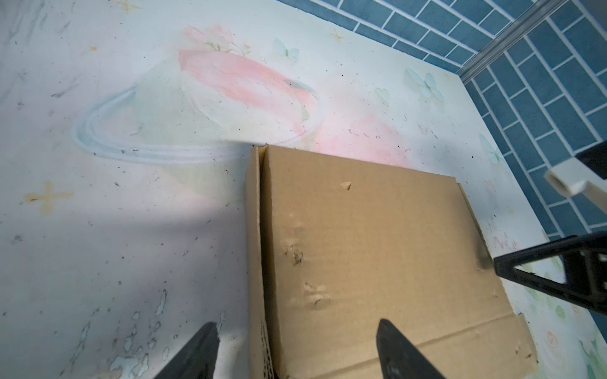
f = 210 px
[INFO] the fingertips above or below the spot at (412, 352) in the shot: above
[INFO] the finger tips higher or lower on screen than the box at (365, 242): lower
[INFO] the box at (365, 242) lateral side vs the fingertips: right
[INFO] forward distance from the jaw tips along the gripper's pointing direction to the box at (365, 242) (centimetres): 9
